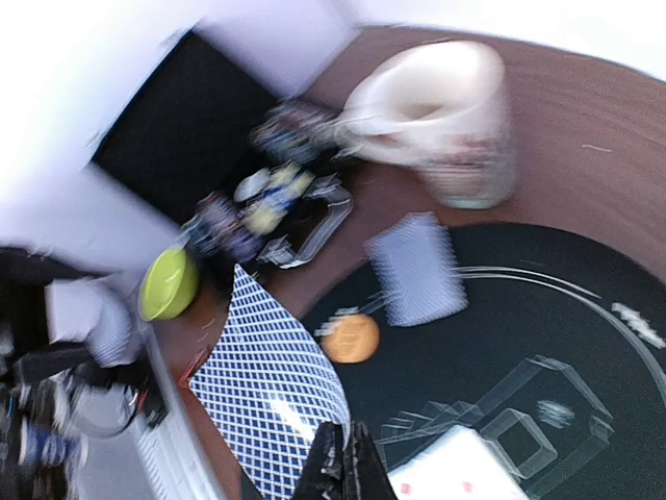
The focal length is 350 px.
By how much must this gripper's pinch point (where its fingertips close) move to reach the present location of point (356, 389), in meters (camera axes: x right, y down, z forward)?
(0.016, 0.080, 0.227)

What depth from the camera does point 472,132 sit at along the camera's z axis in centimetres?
22.9

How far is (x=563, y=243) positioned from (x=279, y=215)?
1.072ft

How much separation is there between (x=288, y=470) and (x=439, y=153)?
0.233 m

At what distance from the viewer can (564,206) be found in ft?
0.910

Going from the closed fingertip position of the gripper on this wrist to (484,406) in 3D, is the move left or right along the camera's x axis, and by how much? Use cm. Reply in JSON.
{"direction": "right", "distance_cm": 11.7}

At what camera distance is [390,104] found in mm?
255

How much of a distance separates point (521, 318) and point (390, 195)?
19.9 centimetres

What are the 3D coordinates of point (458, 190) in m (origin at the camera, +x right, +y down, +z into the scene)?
(0.109, -0.052, 0.305)

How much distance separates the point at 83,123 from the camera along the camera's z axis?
17.90 inches

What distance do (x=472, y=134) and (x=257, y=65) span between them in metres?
0.501

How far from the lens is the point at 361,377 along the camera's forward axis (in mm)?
321

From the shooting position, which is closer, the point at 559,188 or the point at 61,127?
the point at 559,188

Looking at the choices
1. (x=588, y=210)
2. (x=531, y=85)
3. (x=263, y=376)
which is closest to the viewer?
(x=263, y=376)

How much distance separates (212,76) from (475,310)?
1.674 feet

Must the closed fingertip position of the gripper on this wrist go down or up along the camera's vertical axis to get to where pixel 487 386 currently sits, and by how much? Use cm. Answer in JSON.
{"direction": "down", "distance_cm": 5.9}

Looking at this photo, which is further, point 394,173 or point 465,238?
point 394,173

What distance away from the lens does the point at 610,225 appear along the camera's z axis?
0.246m

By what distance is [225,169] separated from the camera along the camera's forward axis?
55.9 cm

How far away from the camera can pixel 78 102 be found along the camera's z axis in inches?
17.01

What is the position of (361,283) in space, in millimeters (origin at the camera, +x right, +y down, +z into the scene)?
(24, 38, 365)

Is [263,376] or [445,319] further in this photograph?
[445,319]

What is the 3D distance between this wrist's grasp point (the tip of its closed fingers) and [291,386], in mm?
22

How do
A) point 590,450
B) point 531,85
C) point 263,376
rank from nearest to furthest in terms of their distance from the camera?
point 263,376
point 590,450
point 531,85

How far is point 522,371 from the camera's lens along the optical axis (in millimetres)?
245

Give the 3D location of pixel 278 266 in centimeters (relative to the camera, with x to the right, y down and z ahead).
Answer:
(-7.5, 2.4, 43.9)

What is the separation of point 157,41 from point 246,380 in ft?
1.909
